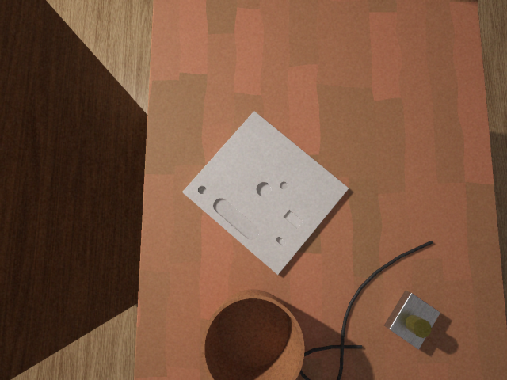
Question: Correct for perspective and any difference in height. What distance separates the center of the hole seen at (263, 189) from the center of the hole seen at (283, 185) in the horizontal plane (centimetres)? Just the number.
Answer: 3

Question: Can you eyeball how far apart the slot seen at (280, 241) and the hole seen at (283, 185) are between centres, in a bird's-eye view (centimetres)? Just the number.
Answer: 9

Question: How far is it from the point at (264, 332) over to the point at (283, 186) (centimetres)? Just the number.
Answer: 23

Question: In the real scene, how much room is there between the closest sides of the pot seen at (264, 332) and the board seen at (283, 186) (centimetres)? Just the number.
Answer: 3

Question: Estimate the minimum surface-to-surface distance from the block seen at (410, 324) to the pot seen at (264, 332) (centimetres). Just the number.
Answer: 14

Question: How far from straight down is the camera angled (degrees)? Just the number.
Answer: 8

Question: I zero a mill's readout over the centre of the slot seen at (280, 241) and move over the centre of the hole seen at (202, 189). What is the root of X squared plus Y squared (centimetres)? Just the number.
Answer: 15

